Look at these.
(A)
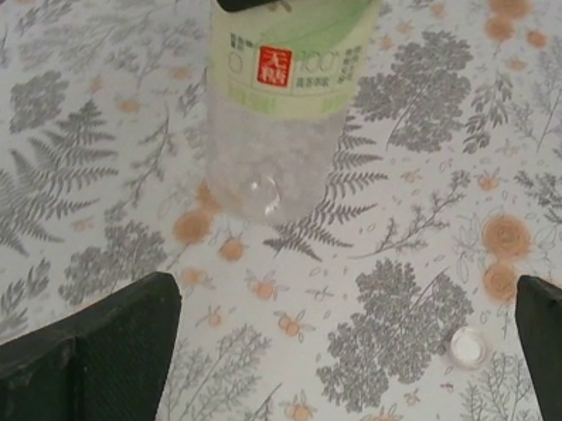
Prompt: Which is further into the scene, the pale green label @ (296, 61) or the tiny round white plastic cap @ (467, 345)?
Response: The tiny round white plastic cap

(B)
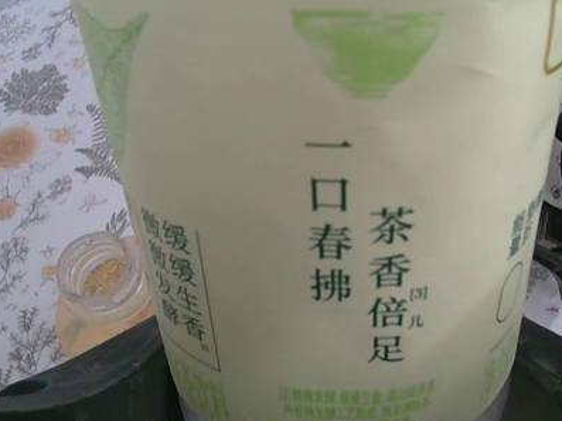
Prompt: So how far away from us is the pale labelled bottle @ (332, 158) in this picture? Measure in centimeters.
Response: About 6.0 cm

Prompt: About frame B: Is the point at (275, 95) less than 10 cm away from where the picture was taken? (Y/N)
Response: Y

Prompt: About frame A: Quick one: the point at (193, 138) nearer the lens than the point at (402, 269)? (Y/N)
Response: N

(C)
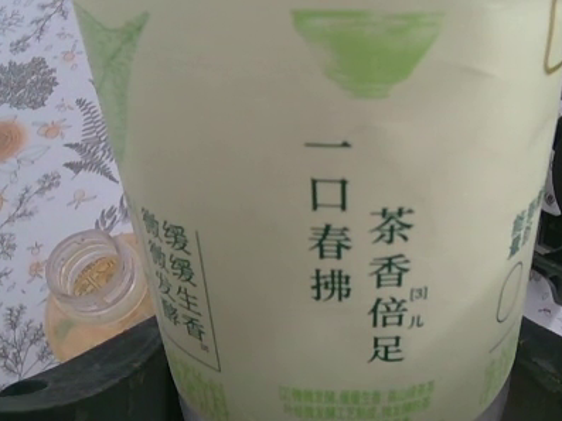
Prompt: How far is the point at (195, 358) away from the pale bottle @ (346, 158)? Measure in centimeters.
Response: About 4.1 cm

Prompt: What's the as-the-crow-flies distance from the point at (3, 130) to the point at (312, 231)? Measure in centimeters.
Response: About 48.2 cm

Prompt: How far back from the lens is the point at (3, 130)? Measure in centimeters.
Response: About 48.2 cm

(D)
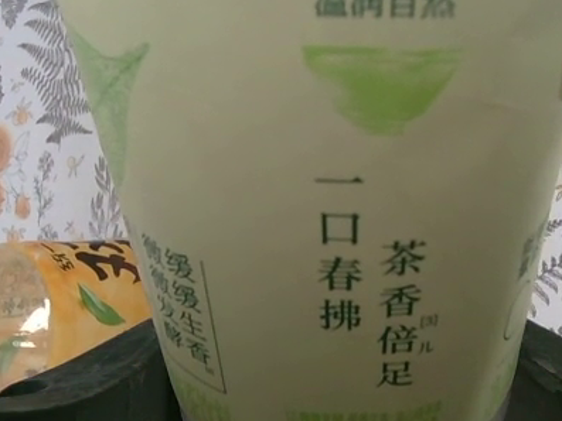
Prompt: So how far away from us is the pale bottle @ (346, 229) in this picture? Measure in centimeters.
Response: About 6.0 cm

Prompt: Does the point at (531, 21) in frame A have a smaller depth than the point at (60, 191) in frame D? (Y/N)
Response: N

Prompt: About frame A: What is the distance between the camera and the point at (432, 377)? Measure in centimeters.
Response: About 38.5 cm

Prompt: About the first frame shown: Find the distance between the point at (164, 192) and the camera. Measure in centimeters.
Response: About 47.7 cm

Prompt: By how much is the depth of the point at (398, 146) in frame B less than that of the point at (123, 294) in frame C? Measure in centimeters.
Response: 13.7 cm

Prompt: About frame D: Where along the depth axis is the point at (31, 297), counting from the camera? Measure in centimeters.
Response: About 20.7 cm

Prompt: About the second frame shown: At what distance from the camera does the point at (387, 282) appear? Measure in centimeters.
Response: About 6.8 cm

